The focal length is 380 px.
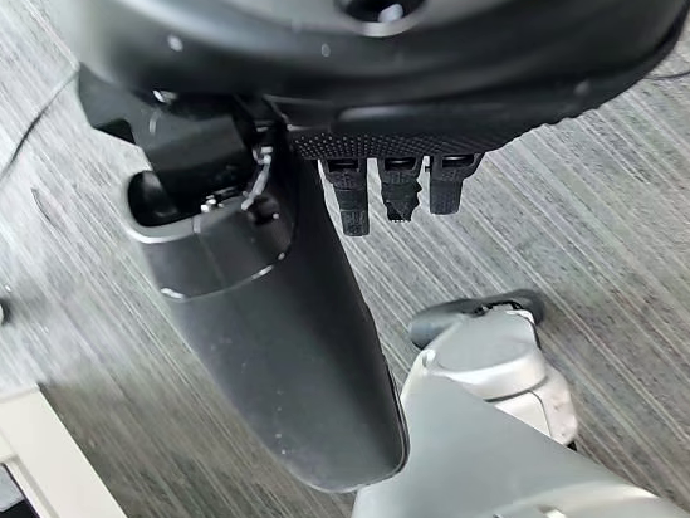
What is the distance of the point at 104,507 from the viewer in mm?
640

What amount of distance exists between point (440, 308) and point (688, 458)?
0.391 metres

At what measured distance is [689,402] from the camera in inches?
20.01

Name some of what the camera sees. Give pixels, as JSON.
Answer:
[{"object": "dark striped floor", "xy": [629, 230]}]

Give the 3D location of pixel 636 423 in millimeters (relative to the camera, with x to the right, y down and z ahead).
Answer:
(407, 229, 521)

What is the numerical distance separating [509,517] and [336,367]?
0.377 ft

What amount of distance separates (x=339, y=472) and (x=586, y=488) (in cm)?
12.0

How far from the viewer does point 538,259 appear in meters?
0.540

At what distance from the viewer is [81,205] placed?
0.706 m

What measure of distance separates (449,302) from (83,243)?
2.182ft

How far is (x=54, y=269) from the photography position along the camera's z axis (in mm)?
720

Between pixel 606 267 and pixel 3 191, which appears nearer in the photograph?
pixel 606 267

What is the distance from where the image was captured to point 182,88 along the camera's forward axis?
5.0cm

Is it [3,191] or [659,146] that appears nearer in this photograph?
[659,146]

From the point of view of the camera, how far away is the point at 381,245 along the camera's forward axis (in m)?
0.591

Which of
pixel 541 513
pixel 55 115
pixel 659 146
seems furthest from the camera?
pixel 55 115

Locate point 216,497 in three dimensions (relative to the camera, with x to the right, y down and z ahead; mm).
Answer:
(-219, 406, 647)

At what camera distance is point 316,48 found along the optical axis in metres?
0.044
